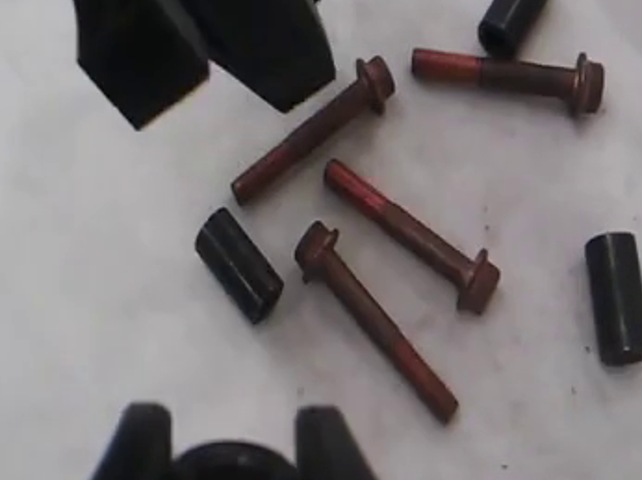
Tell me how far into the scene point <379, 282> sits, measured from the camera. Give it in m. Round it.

around 0.31 metres

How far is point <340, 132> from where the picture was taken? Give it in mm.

around 321 millimetres

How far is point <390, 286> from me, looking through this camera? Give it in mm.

around 306 millimetres

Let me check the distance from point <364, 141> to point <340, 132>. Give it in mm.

around 9 millimetres

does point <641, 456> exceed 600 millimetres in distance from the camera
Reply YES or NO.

NO

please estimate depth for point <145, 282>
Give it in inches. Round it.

around 12 inches

